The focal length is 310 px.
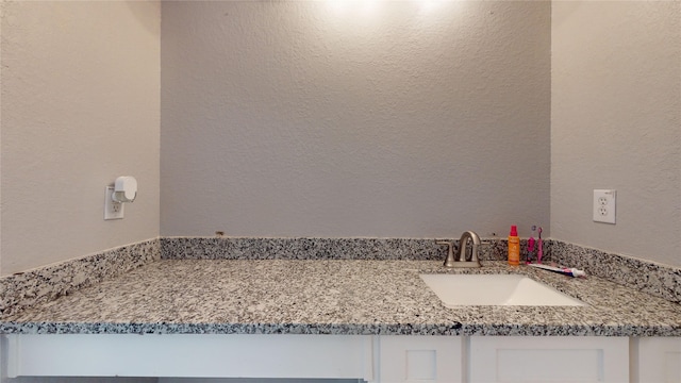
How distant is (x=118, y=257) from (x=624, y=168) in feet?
5.42

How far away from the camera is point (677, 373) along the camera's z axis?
0.71 metres

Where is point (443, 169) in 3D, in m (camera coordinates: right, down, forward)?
(0.42, -0.09, 1.29)

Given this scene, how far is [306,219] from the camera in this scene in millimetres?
1310

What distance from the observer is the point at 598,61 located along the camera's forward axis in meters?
1.06

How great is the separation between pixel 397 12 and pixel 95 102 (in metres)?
1.14

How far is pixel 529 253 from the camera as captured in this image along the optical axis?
127 cm

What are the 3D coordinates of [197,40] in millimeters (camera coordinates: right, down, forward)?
(-594, -625, 1306)

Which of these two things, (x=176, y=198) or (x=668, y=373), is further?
(x=176, y=198)

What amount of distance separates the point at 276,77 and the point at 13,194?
894 millimetres

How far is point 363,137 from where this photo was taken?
1.30 meters

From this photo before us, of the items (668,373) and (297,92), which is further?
(297,92)

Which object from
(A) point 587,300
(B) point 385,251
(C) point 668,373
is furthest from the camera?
(B) point 385,251

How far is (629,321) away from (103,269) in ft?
4.70

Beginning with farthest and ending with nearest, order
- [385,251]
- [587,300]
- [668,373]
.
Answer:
[385,251], [587,300], [668,373]

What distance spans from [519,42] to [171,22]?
1438mm

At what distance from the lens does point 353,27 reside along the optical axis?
4.25 feet

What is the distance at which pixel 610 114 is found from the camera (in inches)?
39.8

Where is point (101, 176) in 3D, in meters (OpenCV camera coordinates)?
(-0.77, -0.05, 1.01)

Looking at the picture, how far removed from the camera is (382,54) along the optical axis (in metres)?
1.29

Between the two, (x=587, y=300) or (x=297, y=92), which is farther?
(x=297, y=92)

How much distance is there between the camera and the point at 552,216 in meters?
1.28

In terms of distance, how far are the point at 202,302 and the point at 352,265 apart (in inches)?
22.2
